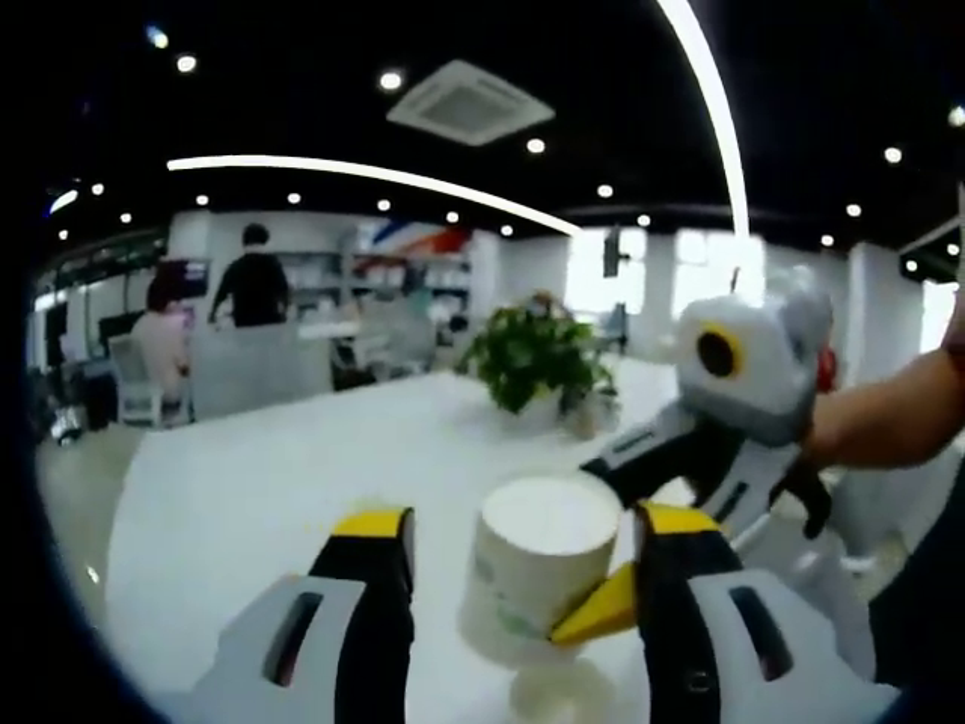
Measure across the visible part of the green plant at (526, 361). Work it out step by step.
Physical size ≈ 30.0 cm
Edges: (481, 380), (591, 334)
Apparent size = √((591 − 481)² + (380 − 334)²) = 119 px
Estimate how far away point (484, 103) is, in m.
1.648
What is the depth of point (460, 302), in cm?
611.6
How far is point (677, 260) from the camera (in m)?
4.737
